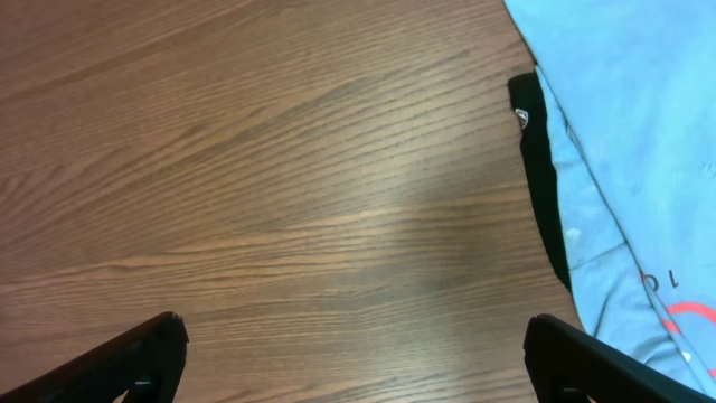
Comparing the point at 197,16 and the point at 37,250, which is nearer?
the point at 197,16

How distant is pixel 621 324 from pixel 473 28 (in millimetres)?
272

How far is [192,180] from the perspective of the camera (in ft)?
1.225

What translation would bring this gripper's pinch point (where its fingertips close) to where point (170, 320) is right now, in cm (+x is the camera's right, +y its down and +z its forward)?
(-4.5, -0.5, -0.6)

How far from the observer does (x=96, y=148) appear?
0.395 m

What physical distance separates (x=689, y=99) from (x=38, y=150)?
62.2 cm

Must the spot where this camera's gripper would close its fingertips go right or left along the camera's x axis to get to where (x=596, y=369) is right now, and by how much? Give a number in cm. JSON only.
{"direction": "right", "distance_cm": 4.6}

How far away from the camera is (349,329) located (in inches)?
13.87

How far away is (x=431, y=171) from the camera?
32.1 cm

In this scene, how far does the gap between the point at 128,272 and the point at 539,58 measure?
0.460 meters

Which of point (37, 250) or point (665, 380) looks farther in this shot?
point (37, 250)

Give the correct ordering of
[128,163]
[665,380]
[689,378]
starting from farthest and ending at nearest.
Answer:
1. [128,163]
2. [689,378]
3. [665,380]

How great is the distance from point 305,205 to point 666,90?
11.75 inches

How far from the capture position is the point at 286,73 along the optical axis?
0.341 meters

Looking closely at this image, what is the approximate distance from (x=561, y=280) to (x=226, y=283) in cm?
31.6

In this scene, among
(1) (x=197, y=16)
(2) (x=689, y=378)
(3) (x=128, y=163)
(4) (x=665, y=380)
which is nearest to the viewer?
(4) (x=665, y=380)

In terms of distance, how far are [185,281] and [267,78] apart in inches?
9.04

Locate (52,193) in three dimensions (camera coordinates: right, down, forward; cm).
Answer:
(-34.9, -0.8, 41.5)

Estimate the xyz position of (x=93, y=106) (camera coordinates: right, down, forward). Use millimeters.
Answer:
(-284, -102, 391)

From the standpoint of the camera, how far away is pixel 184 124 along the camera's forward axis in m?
0.369

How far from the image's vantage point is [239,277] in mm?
373

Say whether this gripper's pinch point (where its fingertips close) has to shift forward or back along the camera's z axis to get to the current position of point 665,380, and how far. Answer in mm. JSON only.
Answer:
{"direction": "back", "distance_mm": 34}

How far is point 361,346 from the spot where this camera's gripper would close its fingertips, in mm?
278

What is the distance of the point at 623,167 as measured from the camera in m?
0.275

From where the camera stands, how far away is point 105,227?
1.323ft

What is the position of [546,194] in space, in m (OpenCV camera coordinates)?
(0.159, -0.005, 0.299)

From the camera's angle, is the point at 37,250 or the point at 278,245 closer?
the point at 278,245
